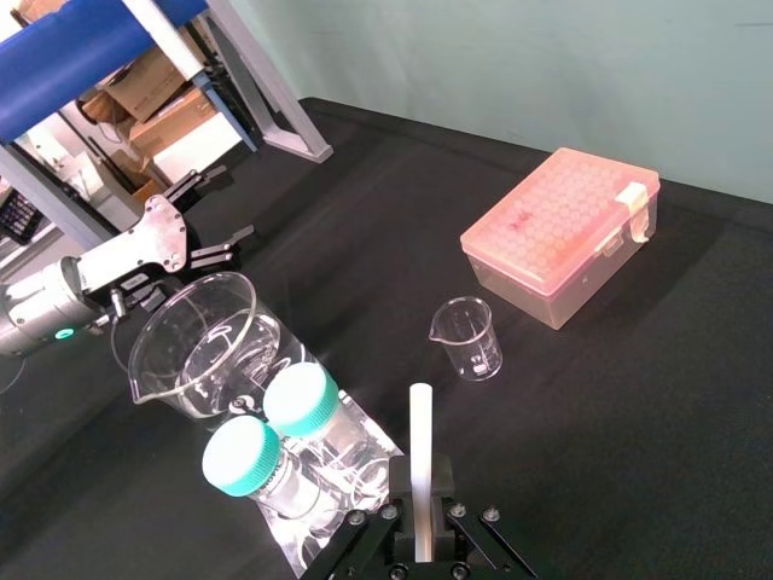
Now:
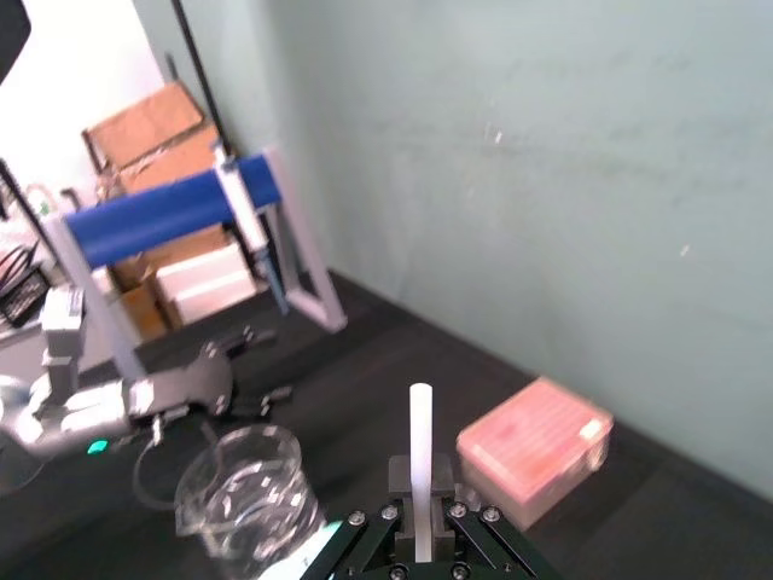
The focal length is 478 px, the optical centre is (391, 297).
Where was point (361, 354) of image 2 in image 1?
[352, 180]
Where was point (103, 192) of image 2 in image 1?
hidden
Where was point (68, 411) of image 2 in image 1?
[13, 301]
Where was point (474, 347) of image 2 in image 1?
[480, 139]
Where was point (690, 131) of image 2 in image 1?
out of view
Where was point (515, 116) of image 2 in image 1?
out of view
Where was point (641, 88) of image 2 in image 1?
out of view
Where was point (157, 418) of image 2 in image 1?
[114, 291]
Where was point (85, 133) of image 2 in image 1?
[14, 13]
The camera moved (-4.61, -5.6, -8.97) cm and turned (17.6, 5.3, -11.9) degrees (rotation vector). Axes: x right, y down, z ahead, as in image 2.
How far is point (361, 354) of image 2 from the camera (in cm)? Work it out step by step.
Match in image 1: (352, 180)
Lens distortion: small
With the camera's turn undone = (352, 180) rotated by (-17.6, -5.3, 11.9) degrees = (318, 318)
Shift in x = 318 - 361 = -43 px
Pixels from centre = 318 - 391 = -73 px
Depth = (focal length * move right - pixels from centre * move ahead) / shift = (478 * (-4.61) - (-73) * (-8.97)) / (-43) = (-2203.58 - 654.81) / (-43) = -2858.39 / (-43) = 66.5 cm
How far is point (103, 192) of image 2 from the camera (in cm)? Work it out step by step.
Match in image 1: hidden, so can't triangulate
Estimated depth ≈ 173.0 cm
